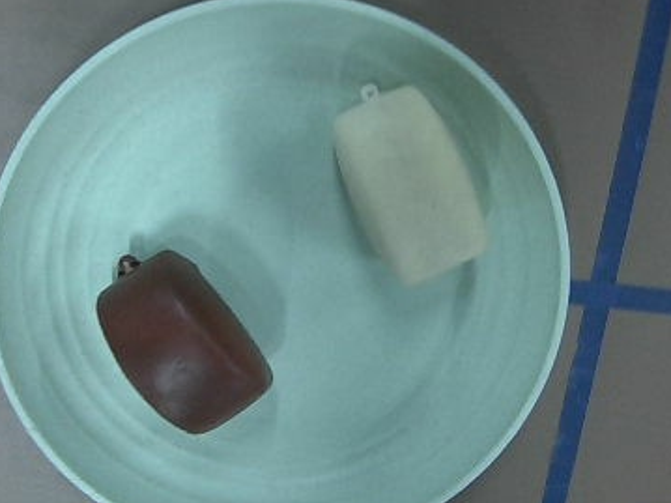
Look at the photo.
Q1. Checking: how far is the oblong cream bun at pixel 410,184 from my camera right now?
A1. Roughly 0.281 meters

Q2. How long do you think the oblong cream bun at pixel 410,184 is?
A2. Roughly 0.069 meters

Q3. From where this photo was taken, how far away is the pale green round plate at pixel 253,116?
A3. Roughly 0.304 meters

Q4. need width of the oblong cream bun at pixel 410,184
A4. Roughly 0.040 meters

